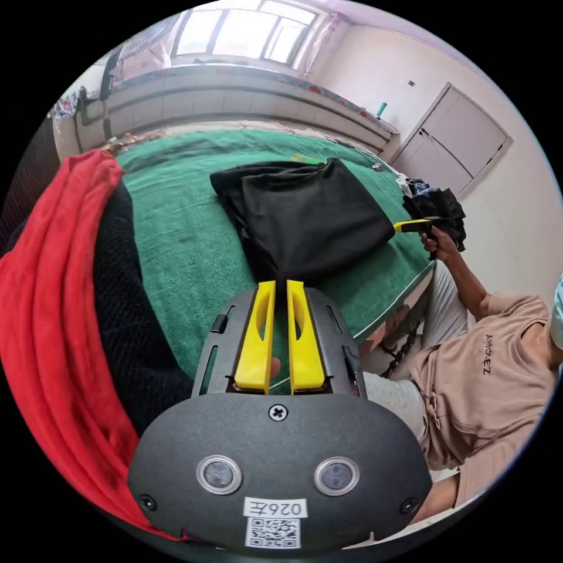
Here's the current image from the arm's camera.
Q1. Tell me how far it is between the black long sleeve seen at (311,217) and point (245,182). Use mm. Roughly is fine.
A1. About 151 mm.

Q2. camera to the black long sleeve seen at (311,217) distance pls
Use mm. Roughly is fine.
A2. About 292 mm.

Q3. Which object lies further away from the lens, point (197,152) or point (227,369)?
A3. Point (197,152).

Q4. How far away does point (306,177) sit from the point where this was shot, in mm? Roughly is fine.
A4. About 340 mm.

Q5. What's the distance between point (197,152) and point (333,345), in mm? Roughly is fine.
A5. About 582 mm.

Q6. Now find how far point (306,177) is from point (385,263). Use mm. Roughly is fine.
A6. About 286 mm.

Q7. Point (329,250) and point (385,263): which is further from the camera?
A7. Point (385,263).

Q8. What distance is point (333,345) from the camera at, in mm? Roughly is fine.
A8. About 77 mm.

